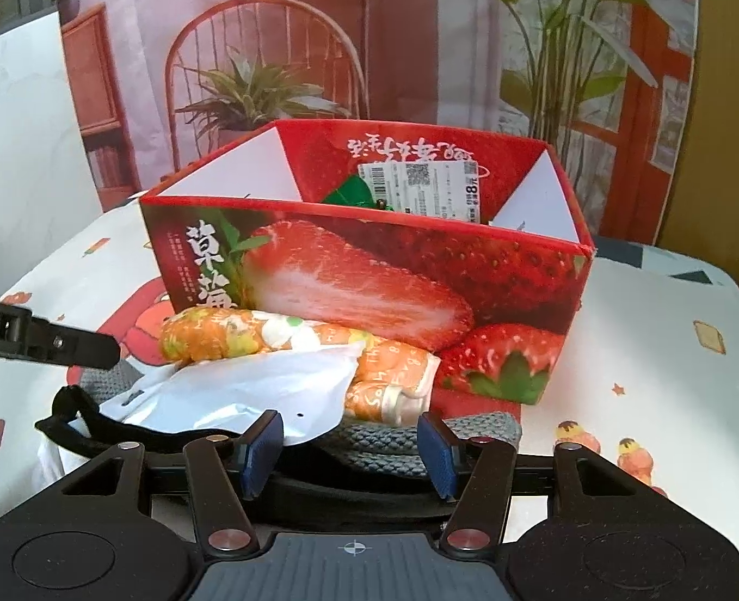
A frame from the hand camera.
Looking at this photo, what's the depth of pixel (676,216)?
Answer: about 20.4 inches
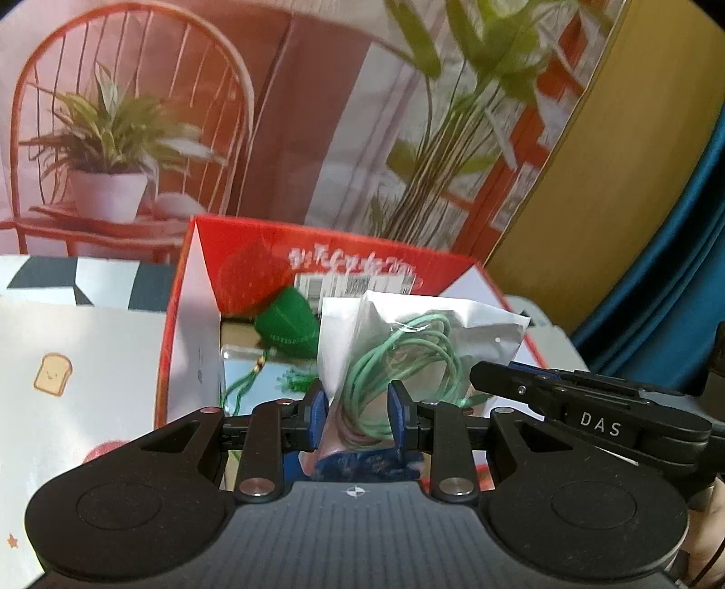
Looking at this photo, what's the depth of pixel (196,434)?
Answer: about 3.0 inches
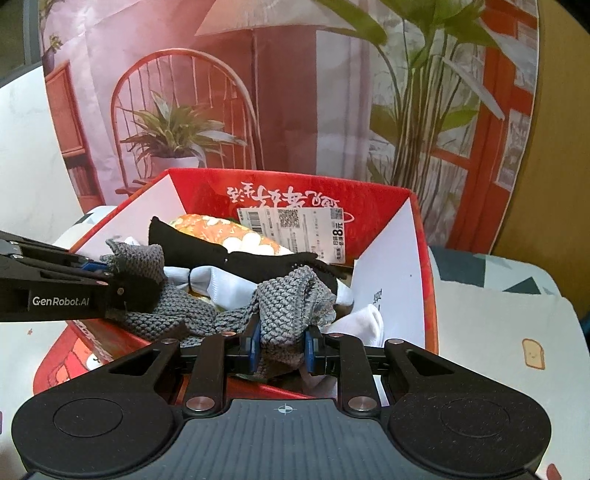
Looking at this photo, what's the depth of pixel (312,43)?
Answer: about 13.8 inches
